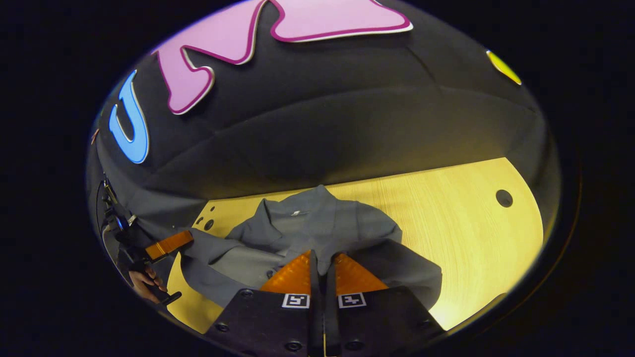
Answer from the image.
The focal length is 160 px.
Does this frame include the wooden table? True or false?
true

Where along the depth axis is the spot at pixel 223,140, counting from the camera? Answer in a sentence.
Seen from the camera, the spot at pixel 223,140 lies at a depth of 9.0 in.

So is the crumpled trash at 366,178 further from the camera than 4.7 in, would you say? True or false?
No crumpled trash in view, so I can't say.

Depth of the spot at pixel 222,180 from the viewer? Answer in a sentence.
The camera depth at the spot at pixel 222,180 is 14.0 in.

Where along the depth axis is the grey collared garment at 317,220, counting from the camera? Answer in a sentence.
In camera coordinates, the grey collared garment at 317,220 has a depth of 11.8 in.

